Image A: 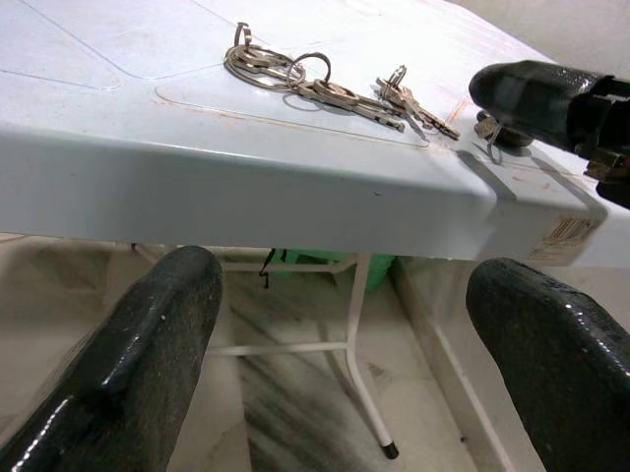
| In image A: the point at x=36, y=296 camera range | 33 inches |
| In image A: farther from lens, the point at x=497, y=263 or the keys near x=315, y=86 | the keys near x=315, y=86 |
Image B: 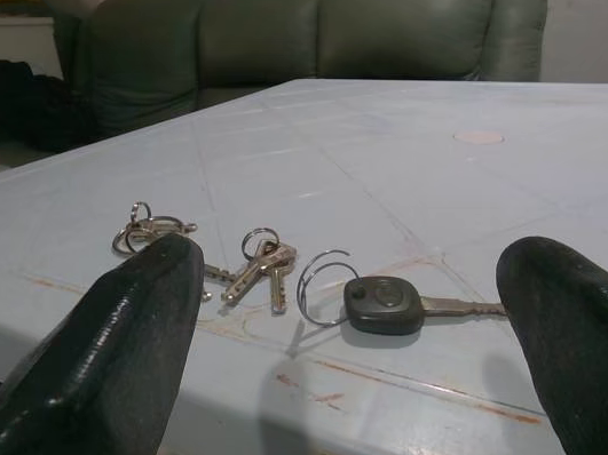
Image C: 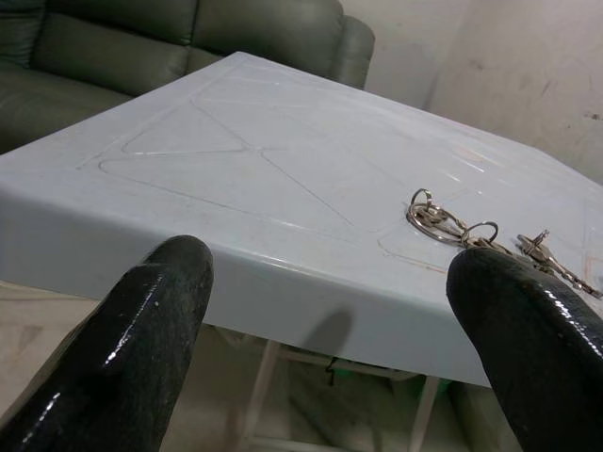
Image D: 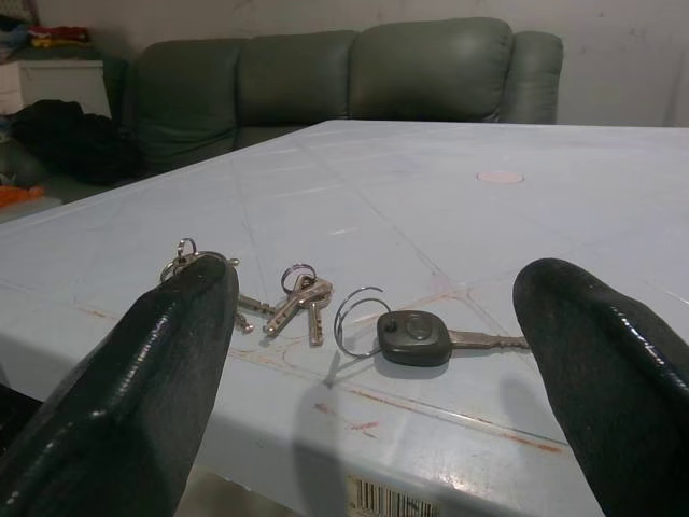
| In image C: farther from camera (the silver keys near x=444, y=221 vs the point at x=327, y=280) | the silver keys near x=444, y=221 |
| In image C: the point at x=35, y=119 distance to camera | 33 inches |
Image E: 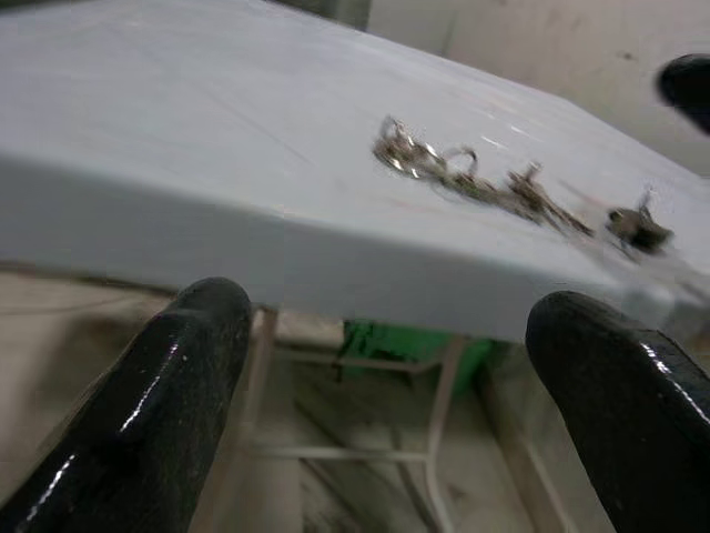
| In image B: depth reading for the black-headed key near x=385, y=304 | 7 inches |
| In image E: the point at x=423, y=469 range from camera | 34 inches |
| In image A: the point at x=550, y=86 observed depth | 6 inches |
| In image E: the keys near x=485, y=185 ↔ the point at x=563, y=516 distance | 33 inches |
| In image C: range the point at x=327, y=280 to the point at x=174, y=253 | 4 inches |
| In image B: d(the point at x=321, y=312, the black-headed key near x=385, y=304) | 1 inch |
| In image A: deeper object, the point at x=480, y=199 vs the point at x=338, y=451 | the point at x=338, y=451 |
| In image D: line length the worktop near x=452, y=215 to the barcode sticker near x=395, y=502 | 10 inches |
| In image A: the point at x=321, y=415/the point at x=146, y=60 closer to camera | the point at x=146, y=60 |
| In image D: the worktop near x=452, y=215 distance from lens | 14 inches |
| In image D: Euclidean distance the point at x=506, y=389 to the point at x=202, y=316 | 6 inches |
